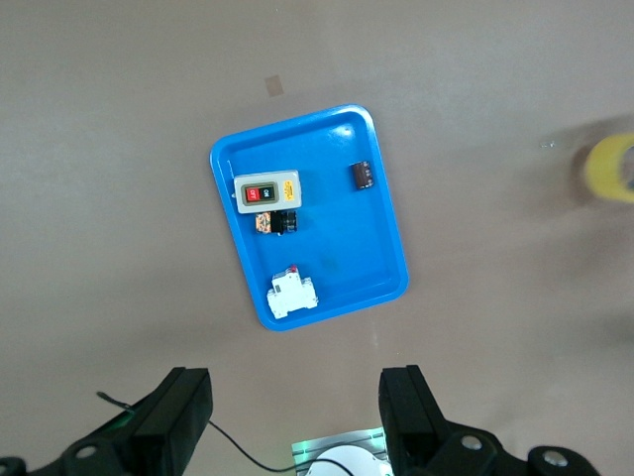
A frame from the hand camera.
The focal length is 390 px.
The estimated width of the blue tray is 263 mm.
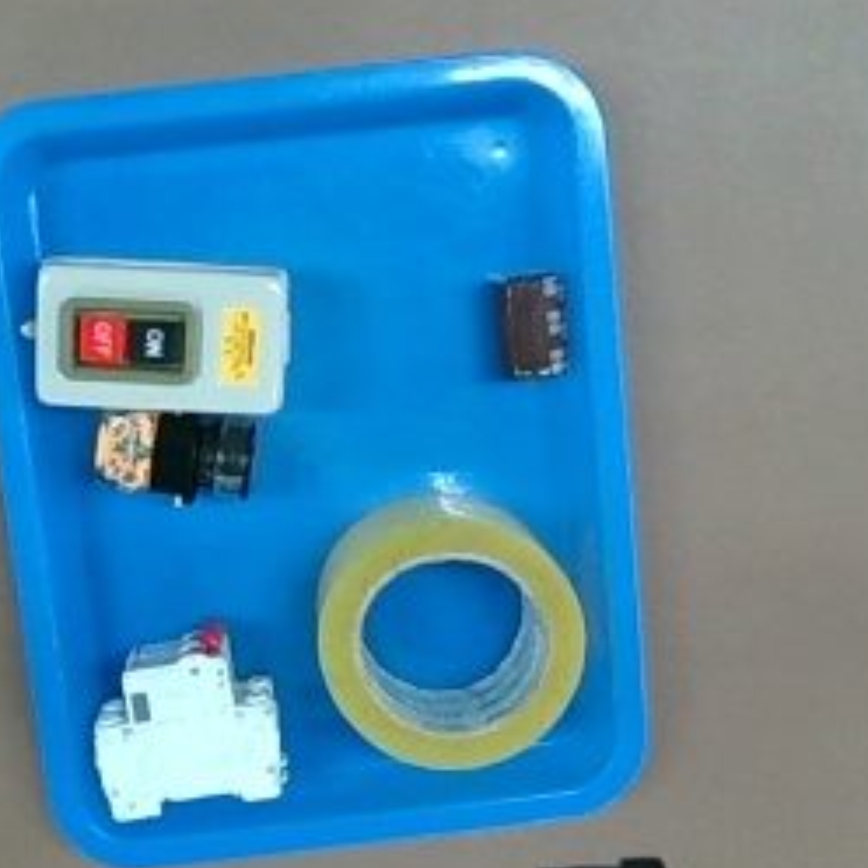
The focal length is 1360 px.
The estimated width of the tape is 112 mm.
